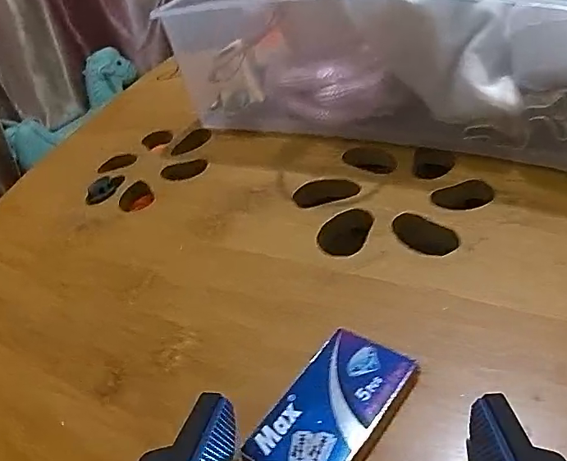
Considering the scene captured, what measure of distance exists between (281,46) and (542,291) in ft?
0.48

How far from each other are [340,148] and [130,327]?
122 millimetres

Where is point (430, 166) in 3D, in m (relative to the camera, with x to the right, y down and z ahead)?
(0.061, -0.027, 0.205)

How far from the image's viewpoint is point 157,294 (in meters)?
0.19

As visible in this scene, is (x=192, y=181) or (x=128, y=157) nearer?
(x=192, y=181)

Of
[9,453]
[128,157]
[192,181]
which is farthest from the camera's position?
[128,157]

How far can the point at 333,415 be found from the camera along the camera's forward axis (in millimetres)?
123

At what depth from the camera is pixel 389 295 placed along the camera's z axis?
0.520 feet

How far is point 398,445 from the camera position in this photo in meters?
0.12

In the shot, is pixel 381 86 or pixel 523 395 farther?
pixel 381 86

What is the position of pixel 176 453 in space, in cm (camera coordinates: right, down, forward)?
(-2.2, 4.3, 9.3)

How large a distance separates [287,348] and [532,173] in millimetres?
121

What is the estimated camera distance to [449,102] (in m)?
0.19

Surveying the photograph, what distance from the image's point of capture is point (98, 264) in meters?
0.21

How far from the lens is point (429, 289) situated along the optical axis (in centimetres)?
15.6

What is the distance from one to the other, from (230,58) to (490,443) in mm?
201

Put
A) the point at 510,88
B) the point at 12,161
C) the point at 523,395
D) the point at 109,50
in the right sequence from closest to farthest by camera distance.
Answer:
the point at 523,395
the point at 510,88
the point at 12,161
the point at 109,50

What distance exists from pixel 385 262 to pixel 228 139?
128 mm

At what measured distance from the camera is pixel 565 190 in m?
0.17

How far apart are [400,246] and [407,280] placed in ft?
0.05

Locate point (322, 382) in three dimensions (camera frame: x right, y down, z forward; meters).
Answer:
(0.010, 0.041, 0.131)

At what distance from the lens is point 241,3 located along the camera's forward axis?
0.672 feet

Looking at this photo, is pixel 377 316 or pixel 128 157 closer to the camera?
pixel 377 316
